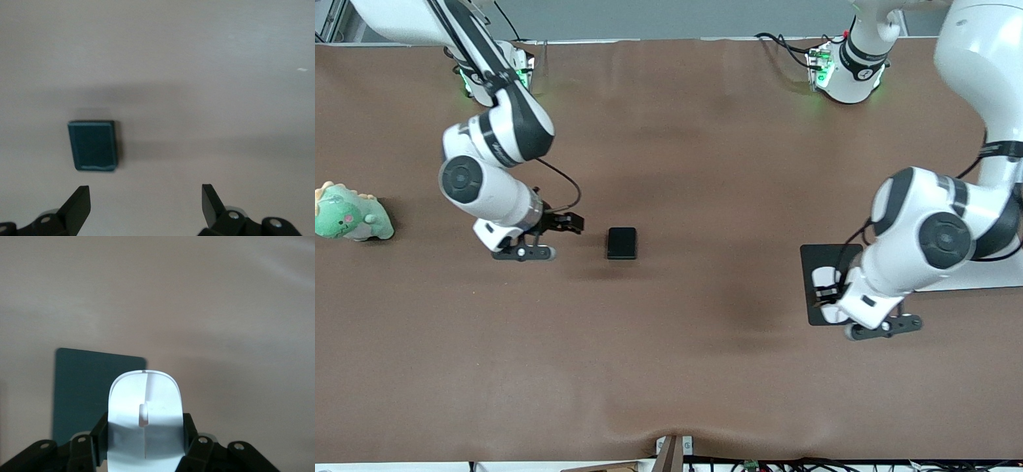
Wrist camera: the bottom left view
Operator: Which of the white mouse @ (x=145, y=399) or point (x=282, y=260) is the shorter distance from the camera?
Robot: white mouse @ (x=145, y=399)
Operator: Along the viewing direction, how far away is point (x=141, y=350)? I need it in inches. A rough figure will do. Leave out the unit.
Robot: 13
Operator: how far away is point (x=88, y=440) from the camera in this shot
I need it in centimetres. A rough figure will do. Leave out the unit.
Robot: 11
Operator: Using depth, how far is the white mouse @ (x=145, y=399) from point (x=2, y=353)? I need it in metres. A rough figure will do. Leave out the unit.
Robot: 0.33
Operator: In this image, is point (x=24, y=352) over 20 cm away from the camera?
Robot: Yes.
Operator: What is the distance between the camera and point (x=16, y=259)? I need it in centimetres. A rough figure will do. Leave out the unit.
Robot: 31
